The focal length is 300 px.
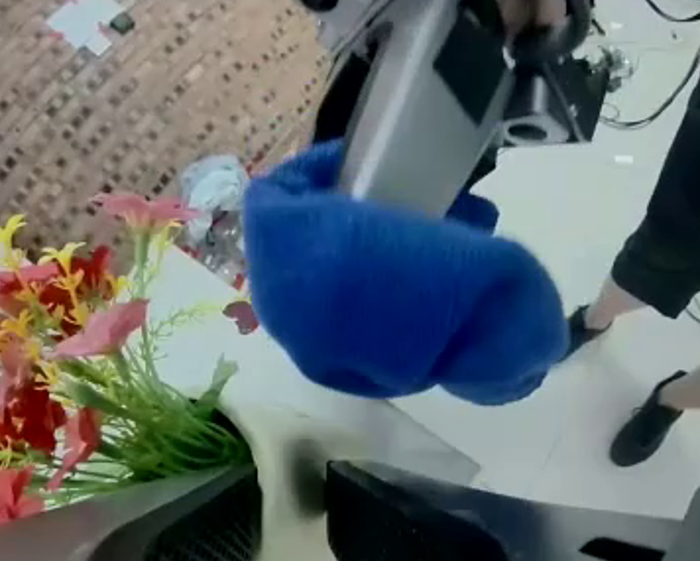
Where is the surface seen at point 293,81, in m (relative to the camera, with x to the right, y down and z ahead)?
(-0.288, -1.196, 1.614)

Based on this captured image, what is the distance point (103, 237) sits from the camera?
106.1cm

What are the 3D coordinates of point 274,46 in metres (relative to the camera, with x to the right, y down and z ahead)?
(-0.370, -1.356, 1.463)

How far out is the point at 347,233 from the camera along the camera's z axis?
64mm

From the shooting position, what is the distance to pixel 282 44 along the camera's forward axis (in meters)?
1.50

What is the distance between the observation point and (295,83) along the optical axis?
1.63 metres

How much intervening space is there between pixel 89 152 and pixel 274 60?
3.660 feet

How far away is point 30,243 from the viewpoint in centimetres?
82.2

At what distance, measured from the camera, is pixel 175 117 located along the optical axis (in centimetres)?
119.3

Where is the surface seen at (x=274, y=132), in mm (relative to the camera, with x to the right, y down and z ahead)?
(-405, -857, 1601)

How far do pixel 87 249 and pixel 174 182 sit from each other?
52.0cm

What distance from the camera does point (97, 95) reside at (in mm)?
912

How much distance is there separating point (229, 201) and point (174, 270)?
2.315 feet

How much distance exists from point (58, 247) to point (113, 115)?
0.64 m

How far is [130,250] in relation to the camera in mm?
1169

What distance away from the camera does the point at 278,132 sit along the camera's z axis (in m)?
1.62
